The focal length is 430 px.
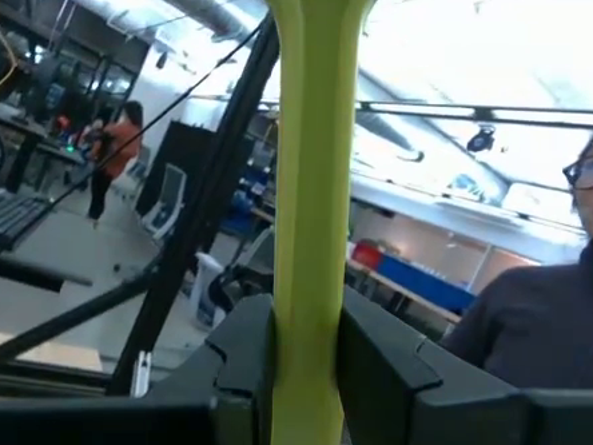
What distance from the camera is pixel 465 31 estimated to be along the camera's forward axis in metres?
3.79

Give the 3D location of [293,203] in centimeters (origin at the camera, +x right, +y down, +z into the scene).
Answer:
(-0.1, -0.4, 8.3)

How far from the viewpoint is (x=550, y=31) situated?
11.090ft

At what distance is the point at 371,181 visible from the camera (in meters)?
5.21

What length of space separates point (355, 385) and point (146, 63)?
211.67 inches

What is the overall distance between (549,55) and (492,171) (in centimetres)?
156.1

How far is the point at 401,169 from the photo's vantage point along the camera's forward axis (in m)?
5.10

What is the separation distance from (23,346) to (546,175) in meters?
5.18

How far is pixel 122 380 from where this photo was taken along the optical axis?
65.1cm

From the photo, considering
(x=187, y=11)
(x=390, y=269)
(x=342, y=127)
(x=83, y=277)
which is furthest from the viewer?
(x=187, y=11)

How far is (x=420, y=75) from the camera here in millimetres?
4606

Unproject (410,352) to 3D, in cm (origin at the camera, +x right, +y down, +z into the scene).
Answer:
(1.8, 2.1, 7.2)

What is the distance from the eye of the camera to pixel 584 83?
3.67m

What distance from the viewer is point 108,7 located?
4.65 meters

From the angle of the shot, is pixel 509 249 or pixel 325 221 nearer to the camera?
pixel 325 221

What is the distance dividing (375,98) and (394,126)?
15.11 inches

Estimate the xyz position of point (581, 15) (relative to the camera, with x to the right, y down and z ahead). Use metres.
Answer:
(1.938, -1.416, 3.141)

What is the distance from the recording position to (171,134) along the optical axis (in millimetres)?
4300

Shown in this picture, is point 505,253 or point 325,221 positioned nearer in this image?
point 325,221

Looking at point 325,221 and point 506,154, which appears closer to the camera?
point 325,221

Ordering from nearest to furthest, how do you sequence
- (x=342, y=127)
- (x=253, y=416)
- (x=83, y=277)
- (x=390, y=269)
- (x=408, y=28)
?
(x=253, y=416), (x=342, y=127), (x=83, y=277), (x=390, y=269), (x=408, y=28)

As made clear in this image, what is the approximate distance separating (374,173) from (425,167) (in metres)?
0.56
